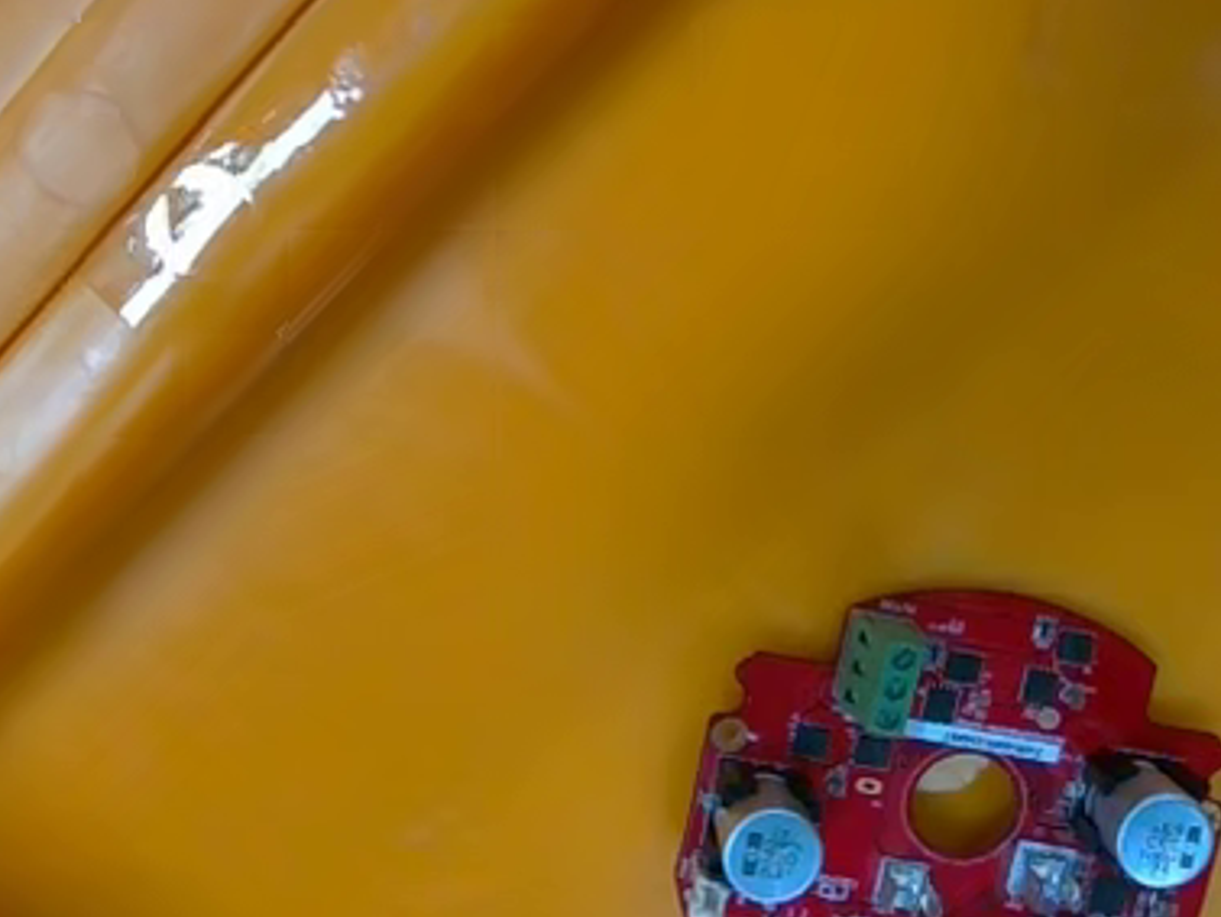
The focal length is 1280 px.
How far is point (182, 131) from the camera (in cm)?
13.0
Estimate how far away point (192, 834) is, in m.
0.23
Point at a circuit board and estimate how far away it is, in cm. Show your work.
Position in the image: (950, 821)
Edge pixels: (698, 790), (1203, 891)
Size in pixels = √((1203 − 698)² + (891 − 790)²) = 515 px
Real size ≈ 9.0 cm
Distance = focal length × real size / size in pixels = 1280 × 9.0 / 515 = 22.4 cm
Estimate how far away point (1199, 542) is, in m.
0.21
